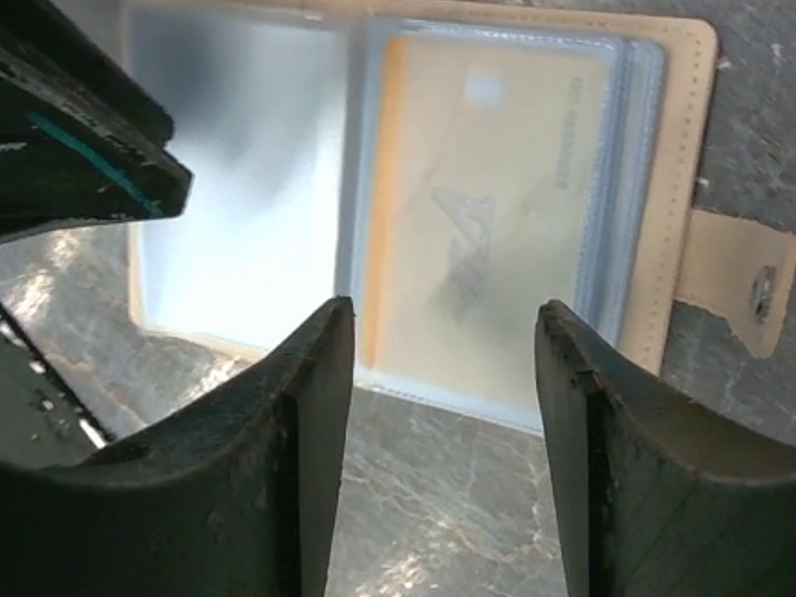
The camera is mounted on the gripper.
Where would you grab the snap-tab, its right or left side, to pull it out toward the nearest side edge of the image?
right

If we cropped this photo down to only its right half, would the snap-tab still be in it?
yes

